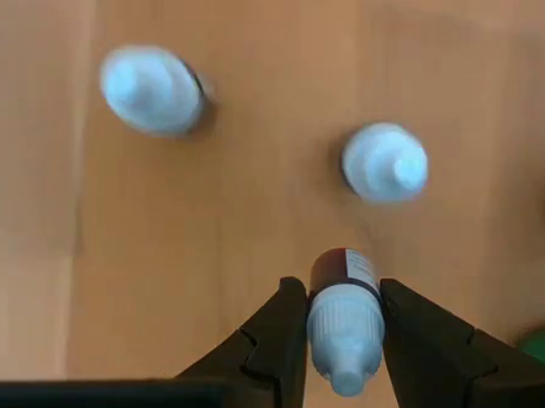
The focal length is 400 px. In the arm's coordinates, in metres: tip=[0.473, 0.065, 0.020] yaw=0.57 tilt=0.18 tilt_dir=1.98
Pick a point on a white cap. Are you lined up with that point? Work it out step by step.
White cap: pixel (343, 332)
Where the gripper would land: (343, 291)
Error right in the image: about -0.003 m
Error up in the image: about -0.001 m
Image right, in the arm's axes = (cos(yaw), sin(yaw)) = (cos(0.57), sin(0.57)) = (0.842, 0.540)
Image up, in the arm's axes = (-sin(yaw), cos(yaw)) = (-0.540, 0.842)
Move = error right * image right + error up * image up = -0.003 * (0.842, 0.540) + (-0.001) * (-0.540, 0.842) = (-0.002, -0.002) m
Target = tip + move = (0.473, 0.065) + (-0.002, -0.002) = (0.471, 0.063) m
Length of the move = sqrt((-0.002)^2 + (-0.002)^2) = 0.003 m
Lined up (within 0.02 m)? 0.003 < 0.02, so yes
